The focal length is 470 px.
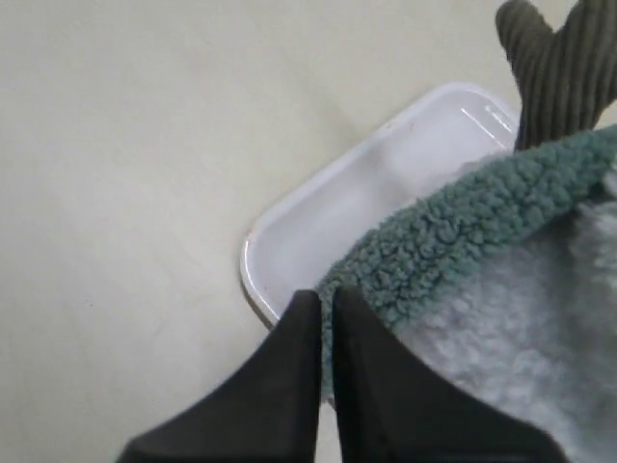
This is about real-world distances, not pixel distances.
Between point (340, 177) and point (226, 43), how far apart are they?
109 millimetres

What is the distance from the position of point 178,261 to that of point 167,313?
0.03m

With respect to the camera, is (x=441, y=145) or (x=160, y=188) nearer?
(x=160, y=188)

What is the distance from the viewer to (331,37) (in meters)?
0.31

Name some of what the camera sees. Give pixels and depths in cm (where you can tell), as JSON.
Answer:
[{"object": "plush snowman", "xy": [540, 329]}, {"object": "green scarf", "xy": [453, 232], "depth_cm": 13.8}, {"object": "white tray", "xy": [318, 222], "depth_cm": 25.5}]

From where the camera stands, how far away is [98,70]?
0.27 m

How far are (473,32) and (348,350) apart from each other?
0.31 meters

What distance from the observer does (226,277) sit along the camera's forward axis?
0.769 feet

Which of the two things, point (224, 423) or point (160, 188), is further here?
point (160, 188)

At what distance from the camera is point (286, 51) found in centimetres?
29.6

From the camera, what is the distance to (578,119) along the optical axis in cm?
14.3

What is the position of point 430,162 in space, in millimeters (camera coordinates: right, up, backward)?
(73, 30, -283)

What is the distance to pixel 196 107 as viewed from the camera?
0.27m

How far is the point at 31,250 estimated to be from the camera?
0.22m

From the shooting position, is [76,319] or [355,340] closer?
[355,340]

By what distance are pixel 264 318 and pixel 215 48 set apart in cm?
16.4

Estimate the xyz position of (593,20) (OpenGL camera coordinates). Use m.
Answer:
(0.083, 0.056, -0.139)

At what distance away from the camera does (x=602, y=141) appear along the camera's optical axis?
12.9cm
